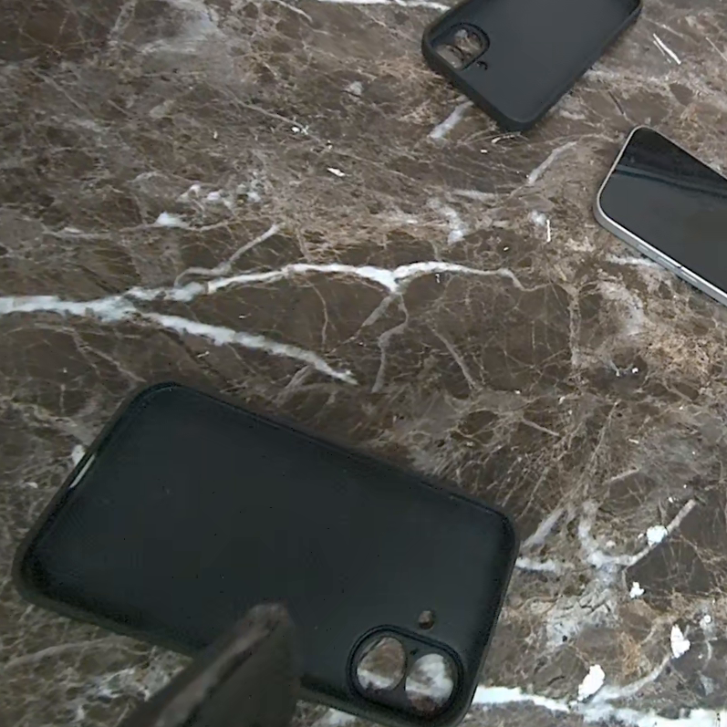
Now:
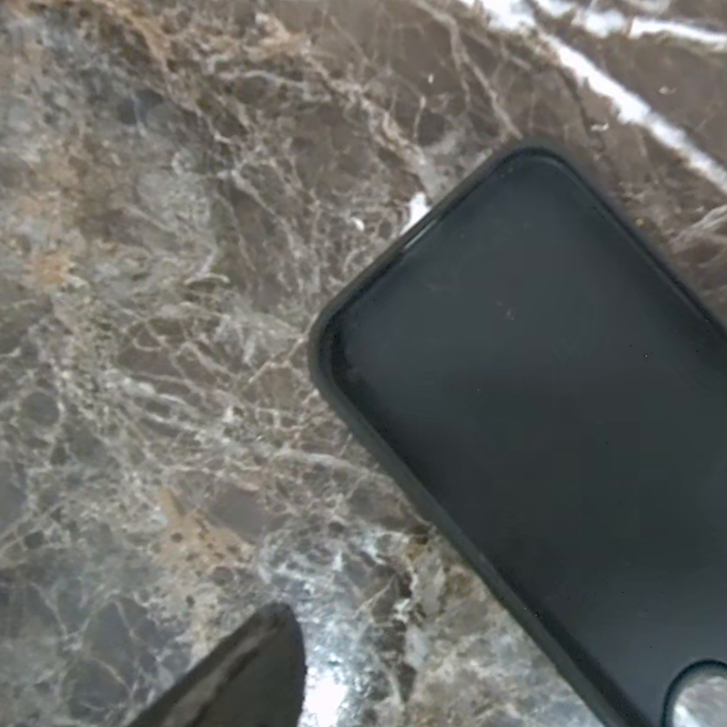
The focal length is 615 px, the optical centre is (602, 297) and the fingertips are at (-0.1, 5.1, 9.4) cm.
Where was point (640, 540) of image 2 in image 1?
[304, 585]
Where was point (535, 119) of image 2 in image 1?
[153, 366]
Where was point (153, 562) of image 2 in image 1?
out of view
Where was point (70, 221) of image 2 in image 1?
out of view
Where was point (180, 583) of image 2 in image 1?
out of view
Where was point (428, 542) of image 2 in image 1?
[150, 664]
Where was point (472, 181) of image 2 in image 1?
[114, 421]
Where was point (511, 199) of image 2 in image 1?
[148, 421]
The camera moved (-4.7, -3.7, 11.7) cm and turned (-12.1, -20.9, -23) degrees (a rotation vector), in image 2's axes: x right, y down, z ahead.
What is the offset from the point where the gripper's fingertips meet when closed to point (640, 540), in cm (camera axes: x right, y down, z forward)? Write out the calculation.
Same point in image 1: (304, 585)
Lens distortion: small
With the camera's turn undone = (304, 585) rotated by (12.1, 20.9, 23) degrees = (504, 344)
Disparity in y = 344 − 540 = -196 px
Pixels from centre = 344 − 297 = 47 px
Depth = (focal length × move down − pixels from centre × move ahead) ÷ disparity = (615 × (-3.7) − 47 × 11.7) ÷ (-196) = (-2275.5 − 549.9) ÷ (-196) = -2825.4 ÷ (-196) = 14.4 cm
Right of the camera ≈ 0.9 cm
Down from the camera ≈ 5.3 cm
From the fingertips = (right, down, depth) − fingertips = (0.9, 5.3, 14.4) − (-0.1, 5.1, 9.4) = (1.0, 0.2, 5.0) cm
Between the fingers? no
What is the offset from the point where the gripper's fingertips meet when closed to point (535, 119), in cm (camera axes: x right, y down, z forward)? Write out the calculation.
Same point in image 1: (153, 366)
Lens distortion: small
With the camera's turn undone = (153, 366) rotated by (12.1, 20.9, 23) degrees = (455, 122)
Disparity in x = 455 − 535 = -80 px
Pixels from centre = 455 − 602 = -147 px
Depth = (focal length × move right − pixels from centre × move ahead) ÷ disparity = (615 × (-4.7) − (-147) × 11.7) ÷ (-80) = (-2890.5 − (-1719.9)) ÷ (-80) = -1170.6 ÷ (-80) = 14.6 cm
Right of the camera ≈ -1.6 cm
Down from the camera ≈ -4.0 cm
From the fingertips = (right, down, depth) − fingertips = (-1.6, -4.0, 14.6) − (-0.1, 5.1, 9.4) = (-1.5, -9.1, 5.2) cm
Between the fingers? no
